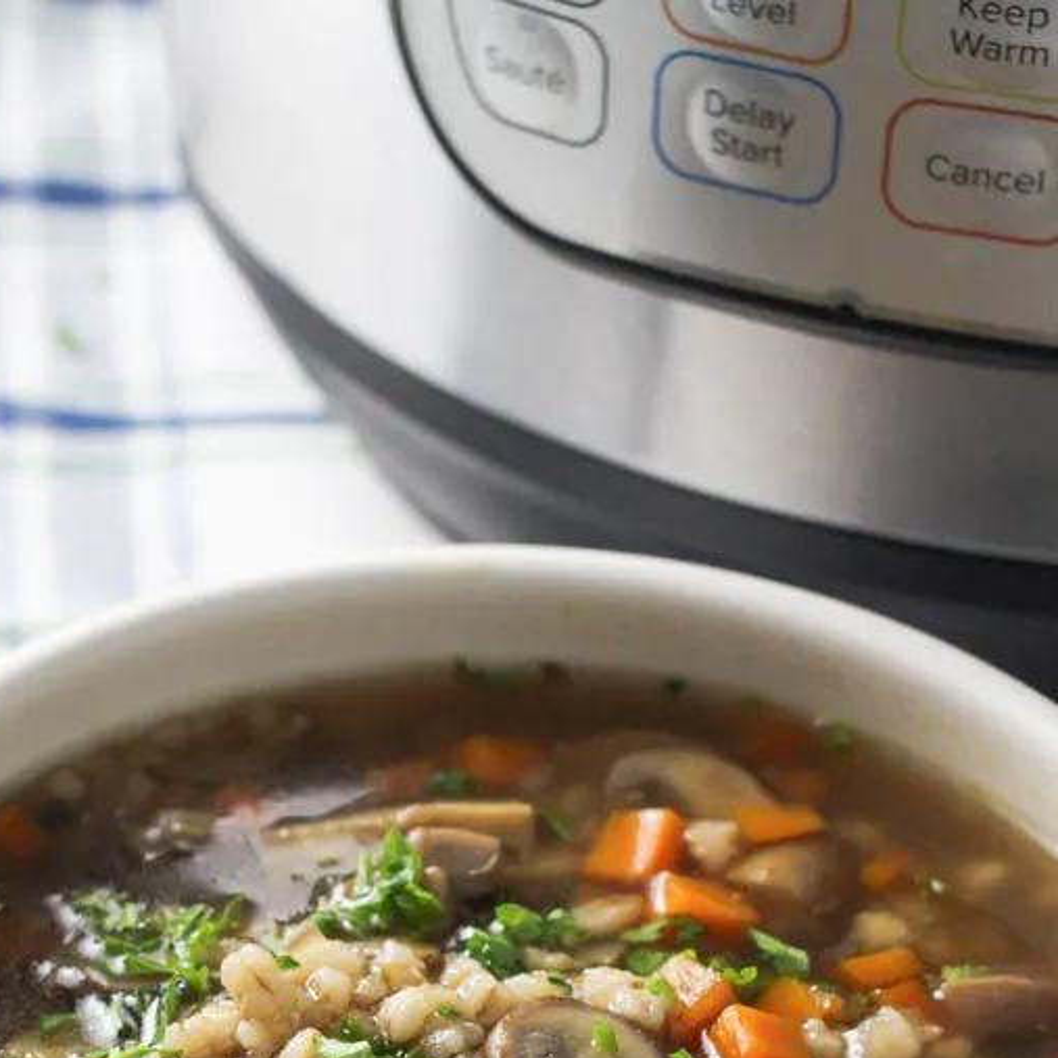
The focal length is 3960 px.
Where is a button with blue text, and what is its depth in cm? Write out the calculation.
Location: (748, 128)
Endpoints: (654, 94), (837, 161)
Size in the image = sqrt((837 - 654)**2 + (161 - 94)**2) = 195 px
Physical size ~ 2.7 cm
Distance from the camera = focal length * physical size / size in the image = 3960 * 2.7 / 195 = 54.8 cm
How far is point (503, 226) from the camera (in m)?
0.582
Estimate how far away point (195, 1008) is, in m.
0.528
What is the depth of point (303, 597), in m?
0.576
